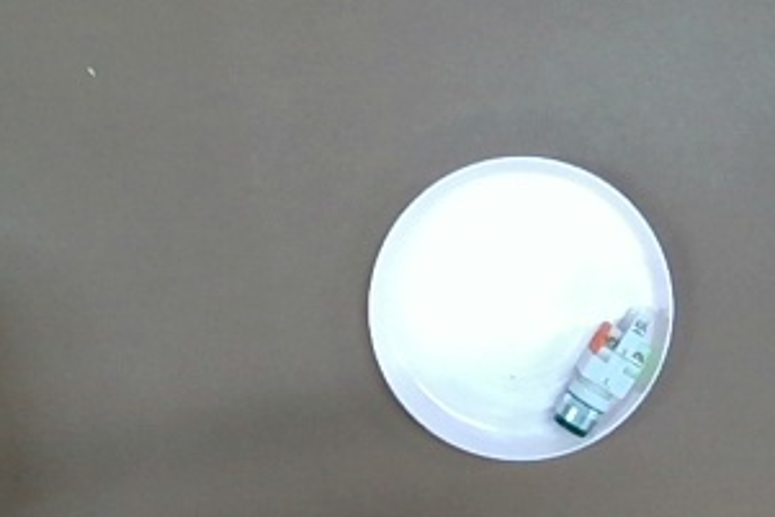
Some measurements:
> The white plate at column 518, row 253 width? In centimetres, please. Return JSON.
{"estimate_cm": 18.2}
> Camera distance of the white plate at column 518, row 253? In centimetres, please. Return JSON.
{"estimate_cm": 61.2}
